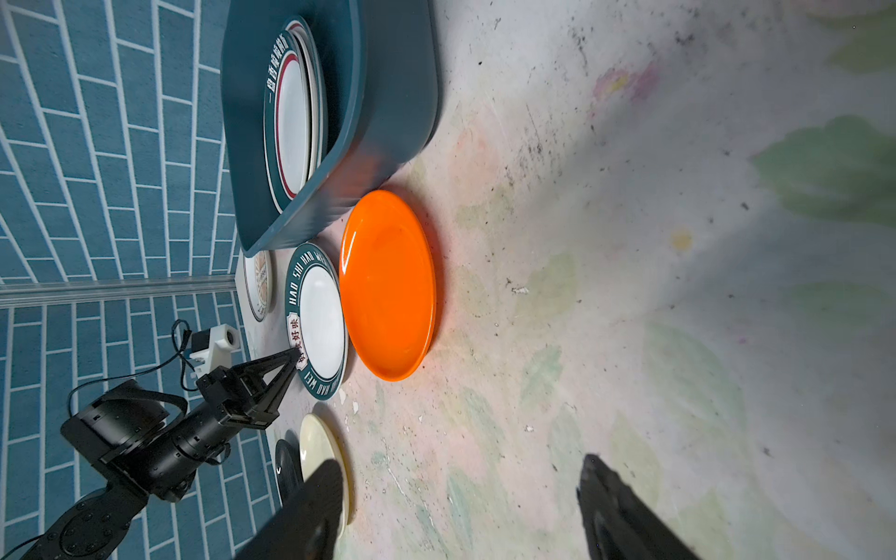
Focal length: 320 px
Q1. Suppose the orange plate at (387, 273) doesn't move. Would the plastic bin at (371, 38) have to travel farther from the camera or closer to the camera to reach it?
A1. Farther.

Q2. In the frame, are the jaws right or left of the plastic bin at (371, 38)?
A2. Right.

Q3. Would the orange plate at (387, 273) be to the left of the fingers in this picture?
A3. Yes.

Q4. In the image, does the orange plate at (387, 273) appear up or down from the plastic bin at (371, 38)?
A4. Down.

